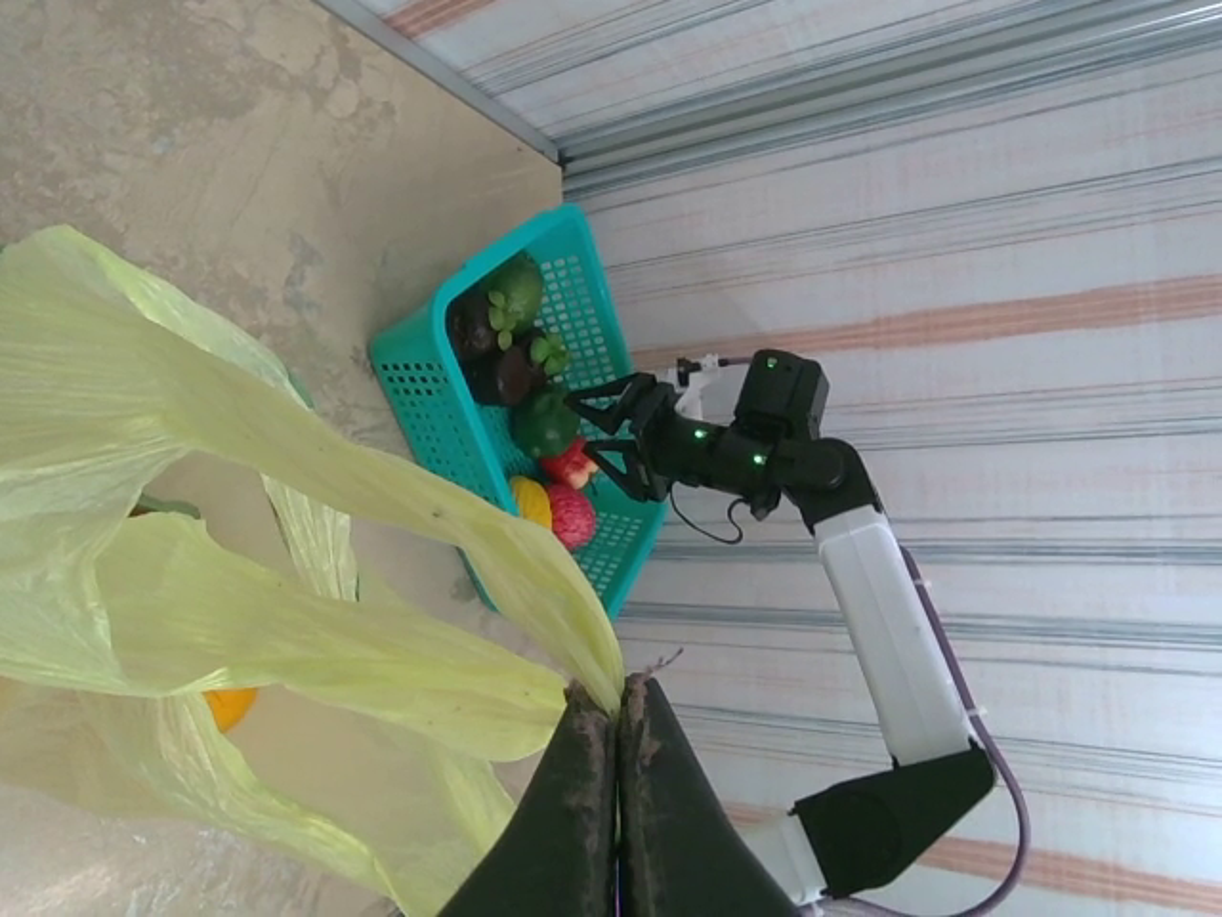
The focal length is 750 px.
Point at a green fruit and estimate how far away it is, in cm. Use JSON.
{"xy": [545, 425], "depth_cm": 72.4}
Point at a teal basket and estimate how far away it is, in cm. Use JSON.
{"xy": [461, 440], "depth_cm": 58.2}
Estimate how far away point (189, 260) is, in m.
0.46
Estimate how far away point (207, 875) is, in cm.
45.0
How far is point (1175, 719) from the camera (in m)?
0.66
